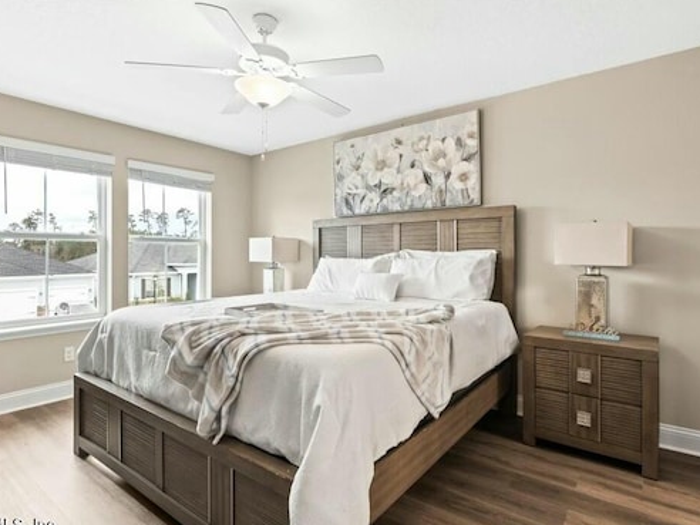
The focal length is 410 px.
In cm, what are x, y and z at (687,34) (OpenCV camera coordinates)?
(199, -134, 234)

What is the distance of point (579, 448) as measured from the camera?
2541 mm

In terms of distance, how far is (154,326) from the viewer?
214cm

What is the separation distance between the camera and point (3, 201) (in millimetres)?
3339

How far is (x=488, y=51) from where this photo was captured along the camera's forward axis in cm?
255

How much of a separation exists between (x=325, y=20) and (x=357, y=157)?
1.91m

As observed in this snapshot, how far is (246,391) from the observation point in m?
1.65

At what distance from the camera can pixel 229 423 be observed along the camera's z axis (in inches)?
66.3

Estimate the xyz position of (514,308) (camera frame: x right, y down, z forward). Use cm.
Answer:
(128, 35, 319)

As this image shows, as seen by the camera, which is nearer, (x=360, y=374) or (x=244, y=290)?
(x=360, y=374)

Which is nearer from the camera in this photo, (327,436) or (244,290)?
(327,436)

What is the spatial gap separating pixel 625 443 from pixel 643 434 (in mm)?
116

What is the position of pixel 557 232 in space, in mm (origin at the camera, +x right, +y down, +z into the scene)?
(1345, -196, 2634)

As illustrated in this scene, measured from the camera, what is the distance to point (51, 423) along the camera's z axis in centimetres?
305

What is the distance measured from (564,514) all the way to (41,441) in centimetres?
312

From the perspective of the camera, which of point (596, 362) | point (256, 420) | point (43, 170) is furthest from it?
point (43, 170)

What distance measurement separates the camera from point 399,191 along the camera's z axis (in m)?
3.80

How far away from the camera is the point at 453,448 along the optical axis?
2.64 m

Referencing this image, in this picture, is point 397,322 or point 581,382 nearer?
point 397,322

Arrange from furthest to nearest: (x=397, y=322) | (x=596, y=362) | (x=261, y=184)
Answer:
(x=261, y=184), (x=596, y=362), (x=397, y=322)

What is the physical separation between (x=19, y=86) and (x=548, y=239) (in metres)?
4.17

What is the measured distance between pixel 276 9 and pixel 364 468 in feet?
7.19

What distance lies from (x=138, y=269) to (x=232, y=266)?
113 centimetres
